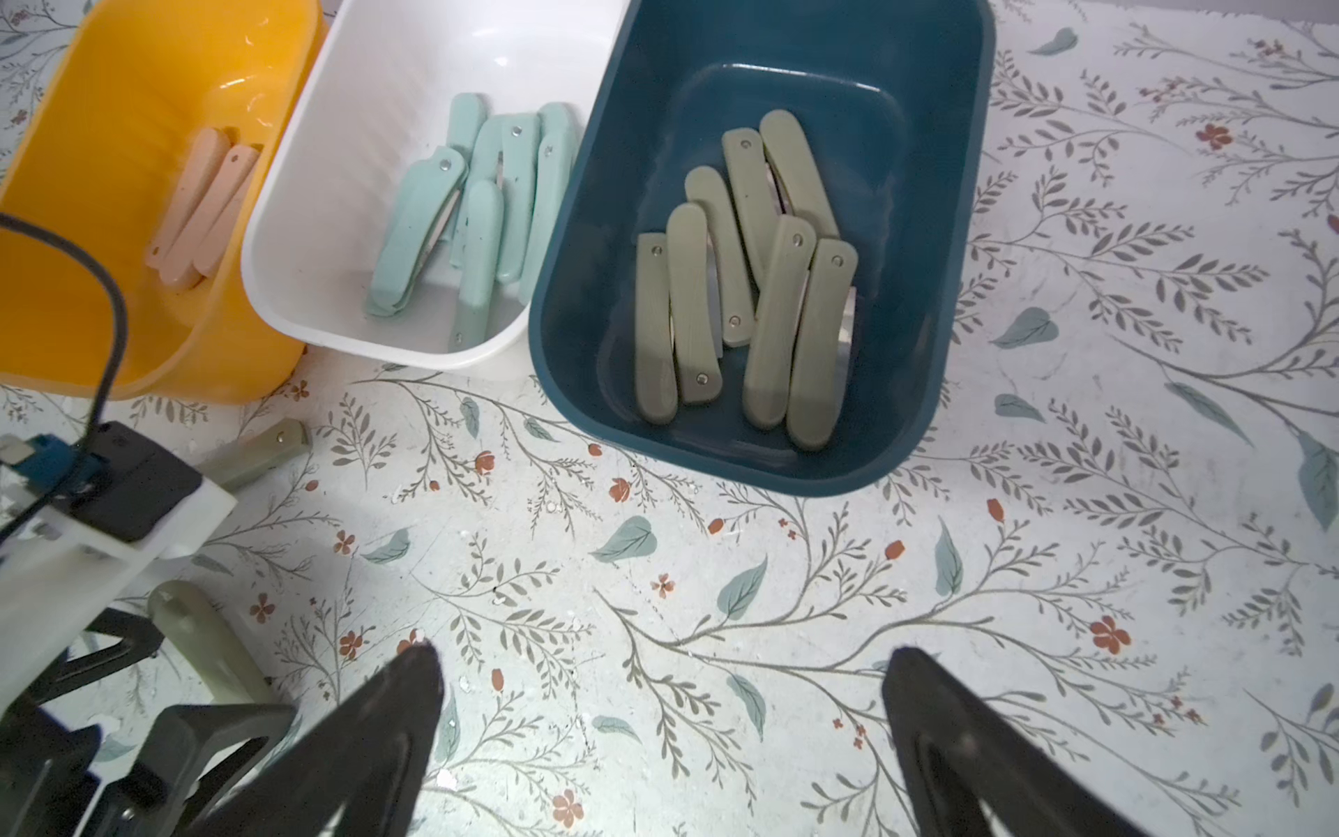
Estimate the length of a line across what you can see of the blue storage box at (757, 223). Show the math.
Physical size ≈ 16.4 cm
Edges: (569, 189), (961, 260)
Size in the image = √((961 − 569)² + (260 − 189)²) = 398 px
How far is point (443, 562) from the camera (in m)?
0.25
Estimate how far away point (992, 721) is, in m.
0.07
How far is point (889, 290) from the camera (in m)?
0.24
